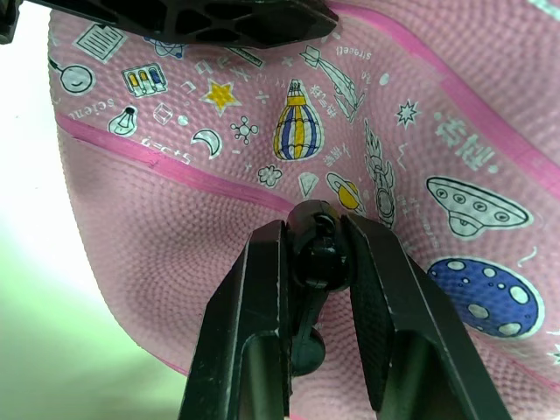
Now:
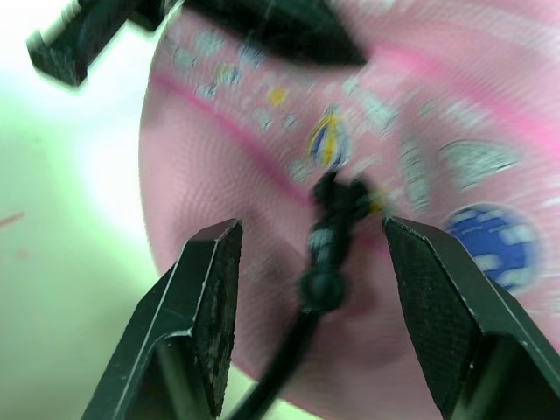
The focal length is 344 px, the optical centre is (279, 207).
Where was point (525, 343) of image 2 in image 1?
on the gripper
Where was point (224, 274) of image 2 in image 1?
on the gripper
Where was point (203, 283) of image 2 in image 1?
on the gripper
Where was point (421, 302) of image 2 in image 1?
on the gripper
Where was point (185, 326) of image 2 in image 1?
on the gripper
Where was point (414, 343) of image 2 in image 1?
on the gripper
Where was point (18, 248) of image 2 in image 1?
out of view
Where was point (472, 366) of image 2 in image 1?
on the gripper
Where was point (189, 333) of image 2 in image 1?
on the gripper
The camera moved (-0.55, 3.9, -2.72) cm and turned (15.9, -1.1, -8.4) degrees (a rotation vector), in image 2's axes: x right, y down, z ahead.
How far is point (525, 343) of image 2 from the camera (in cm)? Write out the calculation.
In image 1: it moves with the camera, so can't triangulate
Estimated depth ≈ 5.4 cm
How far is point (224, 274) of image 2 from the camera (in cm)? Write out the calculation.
In image 1: it moves with the camera, so can't triangulate
Estimated depth ≈ 7.6 cm
